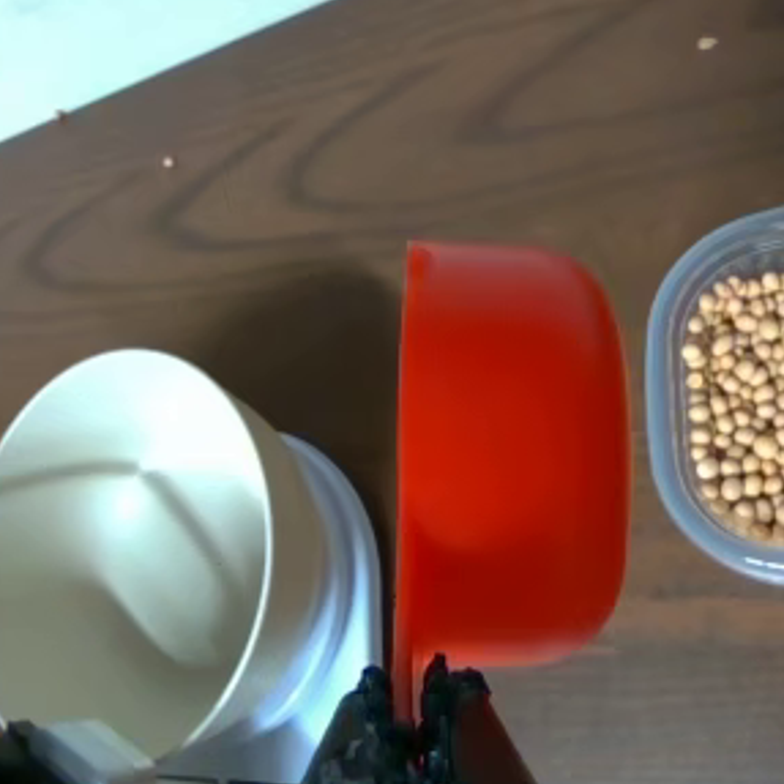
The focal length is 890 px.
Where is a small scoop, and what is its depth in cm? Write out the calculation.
Position in the image: (514, 460)
Opposite edges: (400, 472), (629, 479)
Span in pixels = √((629 - 400)² + (479 - 472)²) = 229 px
Real span ≈ 2.6 cm
Distance from the camera = focal length · real span / span in pixels = 890 · 2.6 / 229 = 10.1 cm
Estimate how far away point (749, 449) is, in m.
0.280
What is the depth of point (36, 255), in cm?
56.7
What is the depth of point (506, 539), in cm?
9.4
